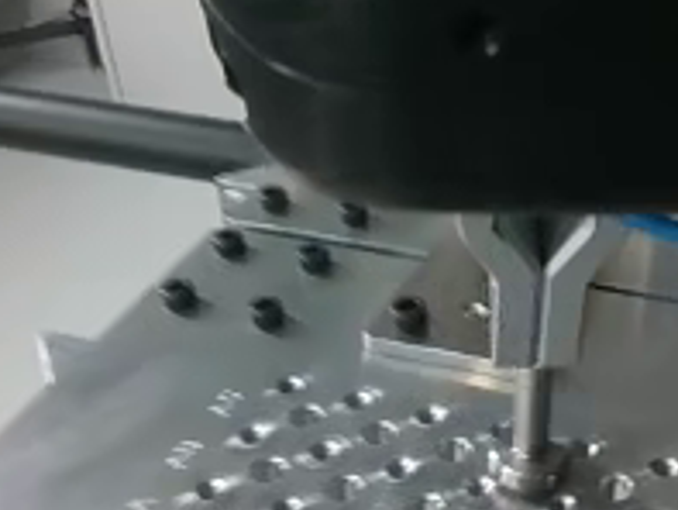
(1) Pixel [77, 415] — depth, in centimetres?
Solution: Maybe 28.2 centimetres.
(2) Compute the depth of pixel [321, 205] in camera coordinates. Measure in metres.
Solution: I'd say 0.364 metres.
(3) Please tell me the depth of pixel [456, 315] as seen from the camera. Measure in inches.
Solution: 11.7 inches from the camera.
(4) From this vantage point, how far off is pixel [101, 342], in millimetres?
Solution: Pixel [101, 342] sits about 309 millimetres away.
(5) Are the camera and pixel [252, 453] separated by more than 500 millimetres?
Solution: nope
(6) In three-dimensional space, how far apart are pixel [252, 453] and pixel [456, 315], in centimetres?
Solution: roughly 7.1 centimetres
